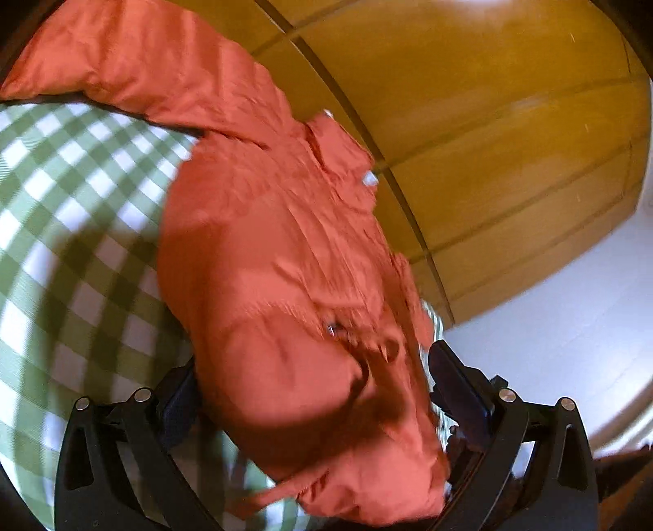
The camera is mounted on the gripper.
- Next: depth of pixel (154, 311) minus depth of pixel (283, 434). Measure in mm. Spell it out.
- Twenty-two millimetres.
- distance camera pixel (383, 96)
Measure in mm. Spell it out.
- Four hundred forty-eight millimetres.
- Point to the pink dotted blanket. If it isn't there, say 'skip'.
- skip
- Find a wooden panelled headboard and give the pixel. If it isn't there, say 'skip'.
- (469, 143)
